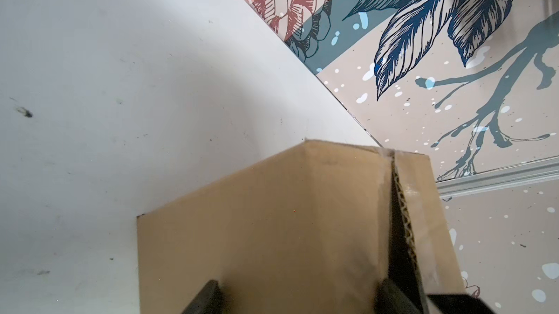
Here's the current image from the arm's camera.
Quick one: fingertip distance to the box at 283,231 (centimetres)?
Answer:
The box at 283,231 sits 3.6 cm from the gripper's fingertips.
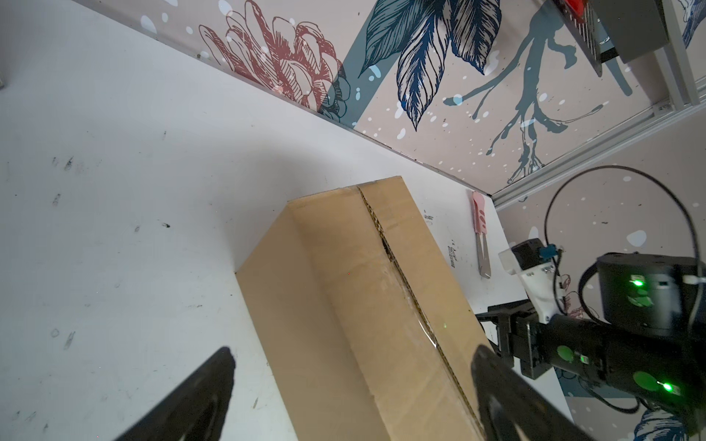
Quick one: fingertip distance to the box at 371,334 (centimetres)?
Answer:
The box at 371,334 sits 7.0 cm from the gripper's fingertips.
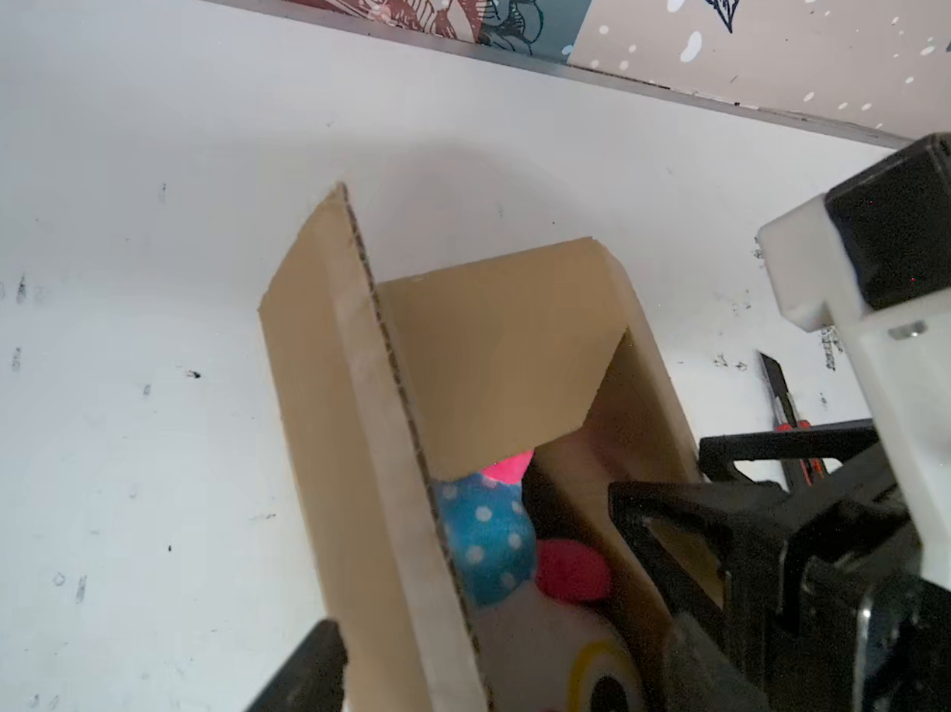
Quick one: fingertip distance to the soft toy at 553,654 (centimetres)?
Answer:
The soft toy at 553,654 sits 15.5 cm from the gripper's fingertips.
